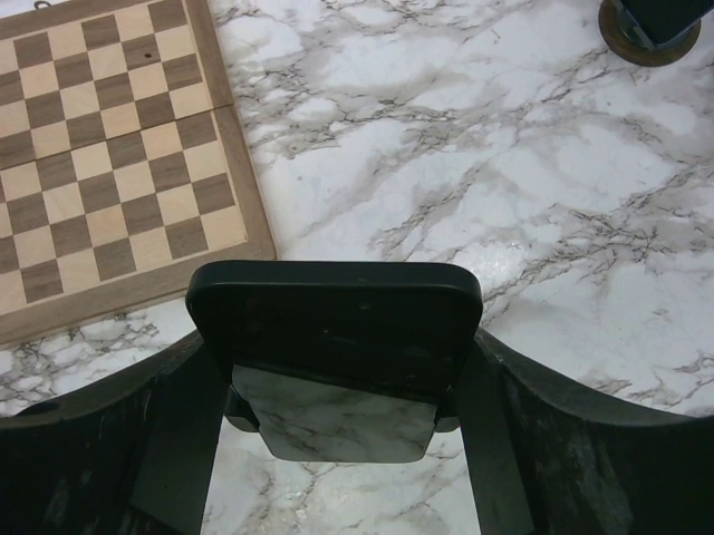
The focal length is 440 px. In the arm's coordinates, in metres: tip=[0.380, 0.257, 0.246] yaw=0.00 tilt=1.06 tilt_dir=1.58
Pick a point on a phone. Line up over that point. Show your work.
Phone: pixel (335, 322)
Going straight down, the gripper lands at: (342, 327)
Error right in the picture ≈ 0.001 m
Error up in the picture ≈ -0.001 m
Picture right, in the arm's axes = (cos(yaw), sin(yaw)) = (cos(0.00), sin(0.00)) = (1.000, 0.000)
Picture up, in the arm's axes = (-sin(yaw), cos(yaw)) = (0.000, 1.000)
Move = error right × picture right + error up × picture up = 0.001 × (1.000, 0.000) + (-0.001) × (0.000, 1.000) = (0.001, -0.001) m
Goal = tip + move = (0.380, 0.257) + (0.001, -0.001) = (0.381, 0.256) m
Distance to move = √(0.001² + (-0.001)²) = 0.001 m
Lined up before the move (within 0.02 m)? 0.001 < 0.02, so yes
